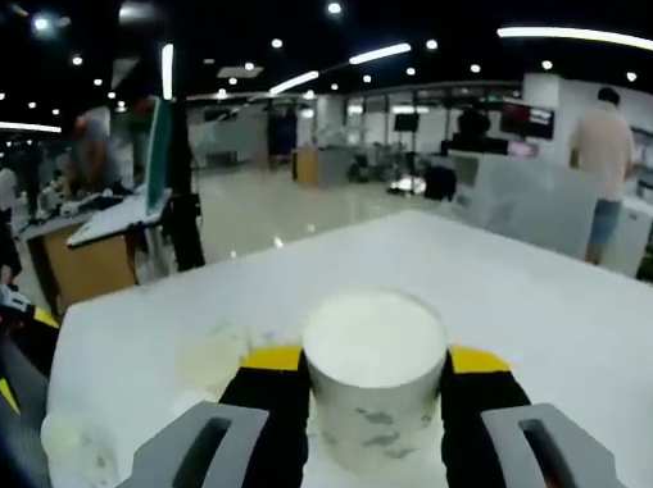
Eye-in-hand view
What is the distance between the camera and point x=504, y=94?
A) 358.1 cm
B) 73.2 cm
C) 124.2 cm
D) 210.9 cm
A) 358.1 cm
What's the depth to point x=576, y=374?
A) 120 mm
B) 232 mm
B) 232 mm
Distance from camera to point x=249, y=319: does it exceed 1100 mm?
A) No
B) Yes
A) No
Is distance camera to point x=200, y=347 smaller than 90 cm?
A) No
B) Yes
B) Yes
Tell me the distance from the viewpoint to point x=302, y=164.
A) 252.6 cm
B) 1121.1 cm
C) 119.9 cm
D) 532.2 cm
D) 532.2 cm
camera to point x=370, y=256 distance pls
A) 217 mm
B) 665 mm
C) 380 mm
B) 665 mm
